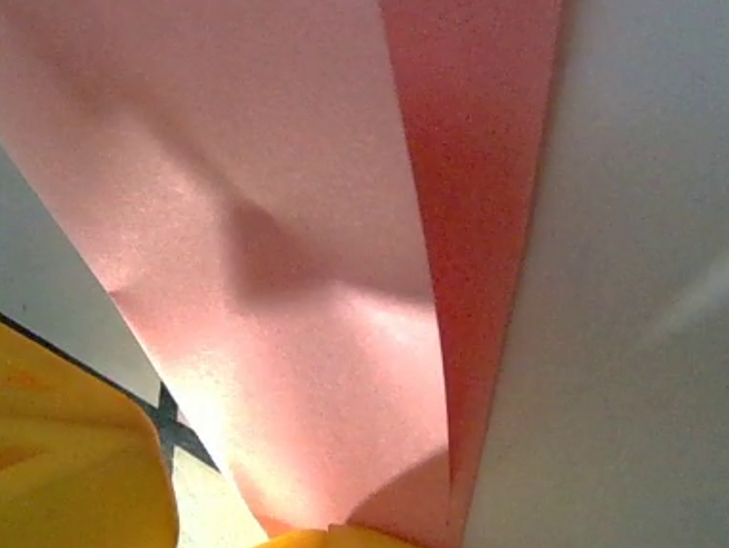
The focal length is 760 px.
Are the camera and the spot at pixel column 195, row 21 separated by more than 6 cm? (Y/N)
Y
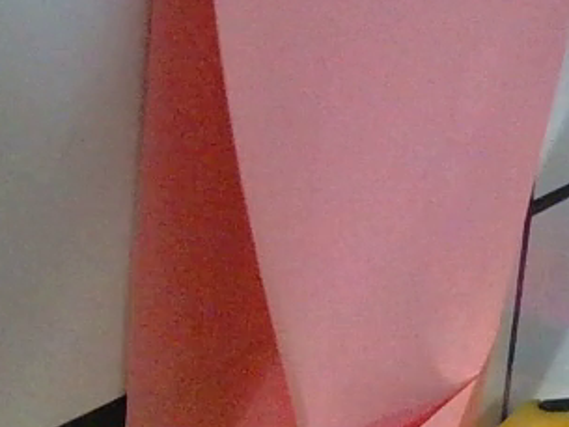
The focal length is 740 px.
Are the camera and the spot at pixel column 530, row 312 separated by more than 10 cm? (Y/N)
Y
